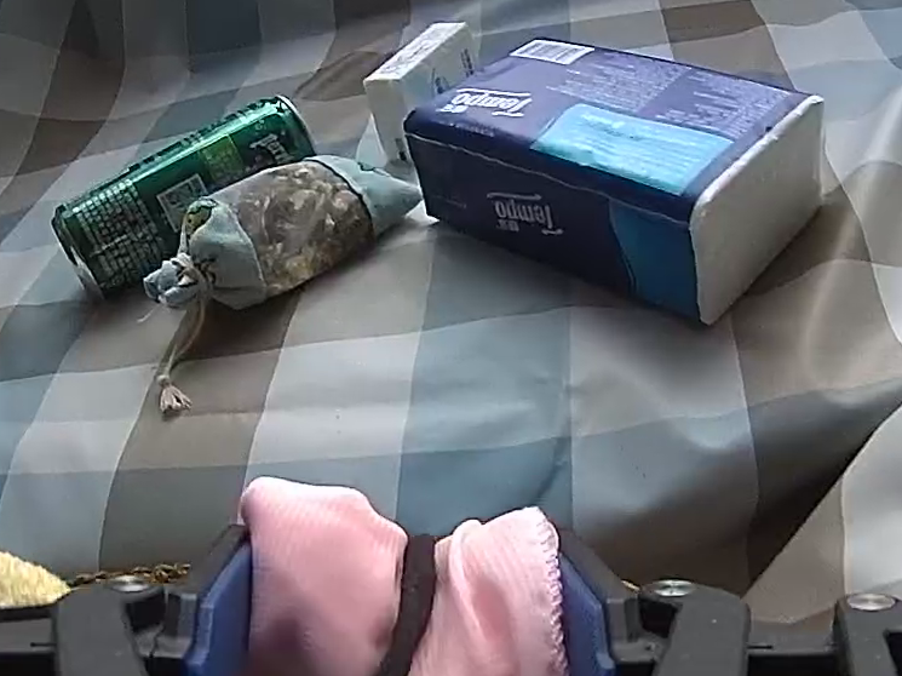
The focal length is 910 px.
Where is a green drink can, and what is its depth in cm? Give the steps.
Location: (122, 224)
Edges: (71, 259), (305, 129)
Span in pixels = sqrt((305 - 71)^2 + (259 - 129)^2) = 268 px
True span: about 14.3 cm
Depth = focal length * true span / span in pixels = 910 * 14.3 / 268 = 48.6 cm
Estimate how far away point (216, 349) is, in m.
0.41
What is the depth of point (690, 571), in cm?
29.1
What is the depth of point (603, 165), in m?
0.33
